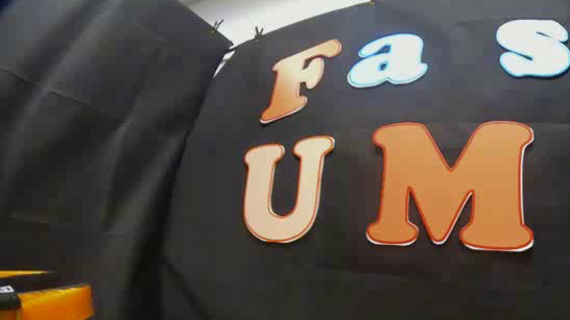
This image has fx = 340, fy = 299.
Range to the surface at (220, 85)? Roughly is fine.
About 141 cm.

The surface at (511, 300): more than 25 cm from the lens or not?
Yes.

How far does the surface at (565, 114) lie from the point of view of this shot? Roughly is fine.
About 53 cm.

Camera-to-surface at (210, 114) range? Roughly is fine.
About 133 cm.

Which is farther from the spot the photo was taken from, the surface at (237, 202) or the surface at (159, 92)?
The surface at (159, 92).

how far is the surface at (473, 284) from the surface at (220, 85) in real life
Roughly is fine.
About 127 cm.

